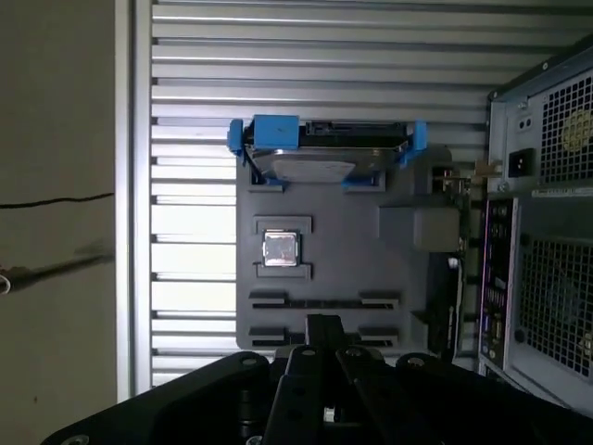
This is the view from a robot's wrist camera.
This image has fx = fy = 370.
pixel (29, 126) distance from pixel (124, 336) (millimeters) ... 1125
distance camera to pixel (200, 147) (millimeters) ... 369
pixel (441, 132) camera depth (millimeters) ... 372
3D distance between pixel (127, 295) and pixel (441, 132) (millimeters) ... 361
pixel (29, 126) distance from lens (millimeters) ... 1158
